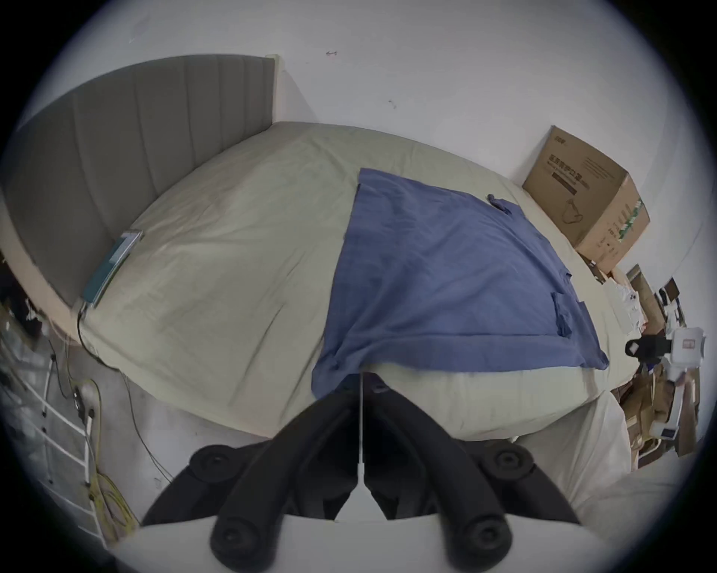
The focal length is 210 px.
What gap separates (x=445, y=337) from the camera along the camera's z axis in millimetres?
233

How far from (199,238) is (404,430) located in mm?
349

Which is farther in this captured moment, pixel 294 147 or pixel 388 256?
pixel 294 147

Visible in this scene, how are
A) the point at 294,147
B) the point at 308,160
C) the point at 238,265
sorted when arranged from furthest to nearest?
1. the point at 294,147
2. the point at 308,160
3. the point at 238,265

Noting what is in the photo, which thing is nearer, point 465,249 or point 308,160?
point 465,249

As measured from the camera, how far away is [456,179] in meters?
0.62

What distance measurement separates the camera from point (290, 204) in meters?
0.34

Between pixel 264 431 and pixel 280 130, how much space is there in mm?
994

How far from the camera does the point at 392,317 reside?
238 millimetres

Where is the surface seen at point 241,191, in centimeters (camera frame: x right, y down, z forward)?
(-23.4, -19.3, 35.5)

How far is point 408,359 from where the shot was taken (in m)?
0.21

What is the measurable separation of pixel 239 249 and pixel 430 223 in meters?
0.33

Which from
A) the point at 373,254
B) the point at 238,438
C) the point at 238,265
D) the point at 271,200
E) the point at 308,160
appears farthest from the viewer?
the point at 308,160

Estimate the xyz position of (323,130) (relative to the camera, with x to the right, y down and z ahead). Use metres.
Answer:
(-0.147, -0.664, 0.733)

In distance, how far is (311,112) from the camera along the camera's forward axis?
81.6 centimetres

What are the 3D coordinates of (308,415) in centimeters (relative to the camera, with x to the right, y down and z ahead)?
(-1.9, 4.9, 7.0)

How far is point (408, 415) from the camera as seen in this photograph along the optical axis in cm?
6.9

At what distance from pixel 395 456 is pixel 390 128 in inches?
47.18

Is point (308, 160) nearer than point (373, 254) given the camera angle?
No

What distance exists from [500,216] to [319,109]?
3.166 feet

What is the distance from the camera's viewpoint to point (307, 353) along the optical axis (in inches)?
7.79

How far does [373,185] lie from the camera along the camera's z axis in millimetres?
435

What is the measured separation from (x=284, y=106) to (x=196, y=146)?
66.0cm
